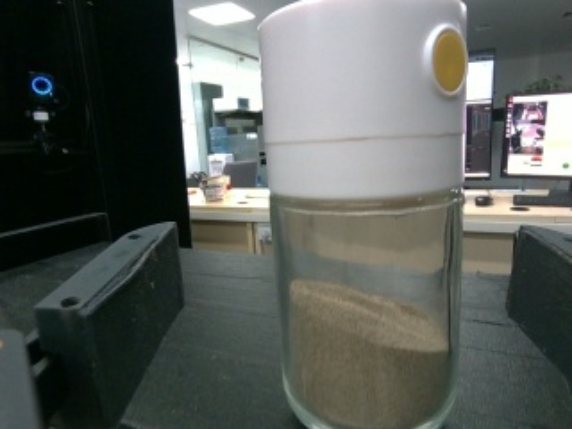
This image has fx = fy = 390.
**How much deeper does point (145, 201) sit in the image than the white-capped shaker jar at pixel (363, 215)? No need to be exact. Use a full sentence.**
Along the optical axis, point (145, 201) is offset behind the white-capped shaker jar at pixel (363, 215) by 4 feet.

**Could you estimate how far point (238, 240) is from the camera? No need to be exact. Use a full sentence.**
In this image, the depth of point (238, 240) is roughly 6 feet.

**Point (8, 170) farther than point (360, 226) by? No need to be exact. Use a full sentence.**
Relative to the camera, point (8, 170) is deeper than point (360, 226) by 3 feet.

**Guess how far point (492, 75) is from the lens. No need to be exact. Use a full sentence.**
The image puts point (492, 75) at a depth of 10 feet.

